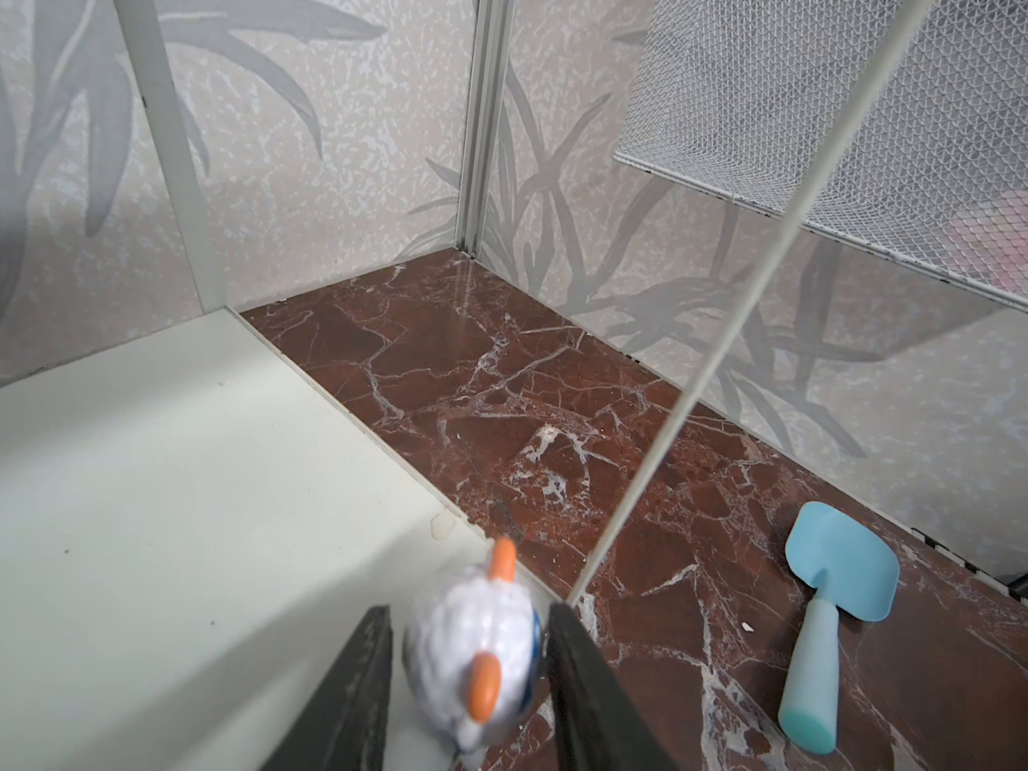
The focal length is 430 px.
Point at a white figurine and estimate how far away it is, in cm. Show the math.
Pixel: (474, 630)
Opposite edges: (437, 590), (528, 704)
Size in the image = √((528 − 437)² + (704 − 590)²) = 146 px
Real size ≈ 2.6 cm
Distance = focal length × real size / size in the image = 430 × 2.6 / 146 = 7.7 cm
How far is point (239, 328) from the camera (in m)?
0.203
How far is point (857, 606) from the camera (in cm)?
31.4
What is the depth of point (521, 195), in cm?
63.8
